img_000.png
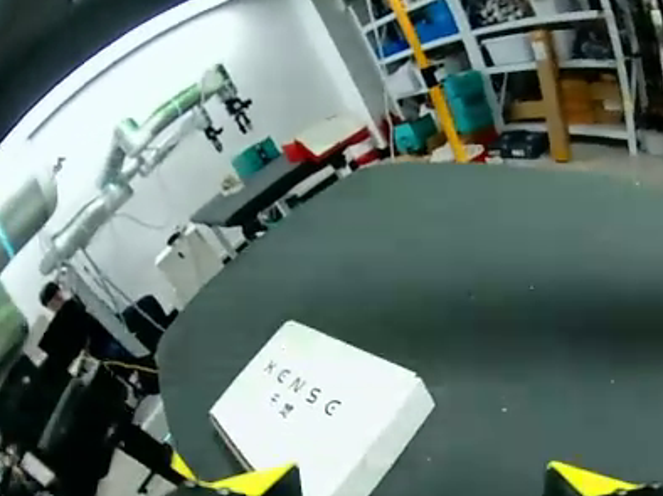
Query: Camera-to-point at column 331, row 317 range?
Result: 45.2 cm
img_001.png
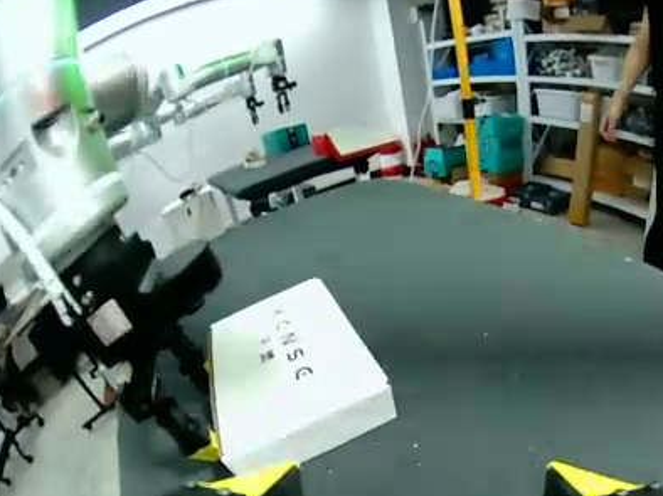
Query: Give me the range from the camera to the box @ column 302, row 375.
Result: 28.1 cm
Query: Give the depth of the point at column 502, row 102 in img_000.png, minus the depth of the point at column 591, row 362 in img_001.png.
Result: 228.9 cm
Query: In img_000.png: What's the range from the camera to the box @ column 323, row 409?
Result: 27.3 cm
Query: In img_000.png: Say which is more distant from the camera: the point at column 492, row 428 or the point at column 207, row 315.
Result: the point at column 207, row 315
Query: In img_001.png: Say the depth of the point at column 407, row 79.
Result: 338.4 cm
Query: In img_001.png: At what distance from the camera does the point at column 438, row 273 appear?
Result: 45.2 cm
